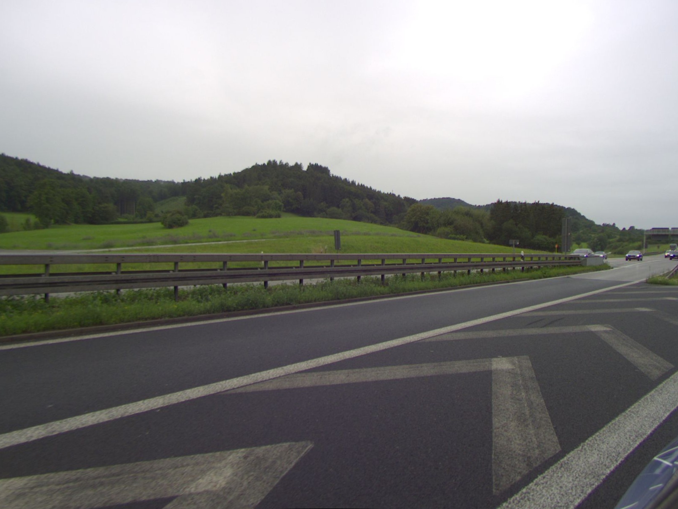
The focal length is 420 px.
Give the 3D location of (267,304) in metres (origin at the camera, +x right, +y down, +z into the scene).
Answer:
(-1.79, 1.20, 10.45)

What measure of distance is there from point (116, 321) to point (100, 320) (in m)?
0.28

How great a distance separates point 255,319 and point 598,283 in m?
16.9

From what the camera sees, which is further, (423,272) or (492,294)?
(423,272)

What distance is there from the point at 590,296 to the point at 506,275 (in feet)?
22.3

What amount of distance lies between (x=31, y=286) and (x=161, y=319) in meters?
2.40

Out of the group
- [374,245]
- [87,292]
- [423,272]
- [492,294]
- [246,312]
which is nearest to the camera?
[87,292]

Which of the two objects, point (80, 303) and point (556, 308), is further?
point (556, 308)

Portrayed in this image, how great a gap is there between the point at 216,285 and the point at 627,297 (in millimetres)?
12916

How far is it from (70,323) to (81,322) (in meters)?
0.16

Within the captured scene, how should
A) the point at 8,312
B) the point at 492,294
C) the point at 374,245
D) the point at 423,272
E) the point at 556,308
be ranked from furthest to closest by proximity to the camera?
the point at 374,245
the point at 423,272
the point at 492,294
the point at 556,308
the point at 8,312

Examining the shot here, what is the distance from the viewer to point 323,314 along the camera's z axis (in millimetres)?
9497

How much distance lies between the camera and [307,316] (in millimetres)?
9282

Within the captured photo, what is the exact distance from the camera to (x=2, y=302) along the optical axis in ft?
25.1

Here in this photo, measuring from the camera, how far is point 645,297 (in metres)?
13.7

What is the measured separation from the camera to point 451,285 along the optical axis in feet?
54.7

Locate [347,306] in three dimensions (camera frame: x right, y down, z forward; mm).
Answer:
(212, 1290, 10789)

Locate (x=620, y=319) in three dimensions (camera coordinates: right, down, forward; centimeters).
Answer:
(612, 135, 932)

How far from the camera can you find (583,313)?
10.1 metres

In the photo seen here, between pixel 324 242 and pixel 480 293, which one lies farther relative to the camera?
pixel 324 242

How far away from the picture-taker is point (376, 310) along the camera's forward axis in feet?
33.3

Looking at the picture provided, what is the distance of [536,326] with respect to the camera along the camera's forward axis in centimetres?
836

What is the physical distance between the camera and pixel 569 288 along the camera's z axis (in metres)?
16.6
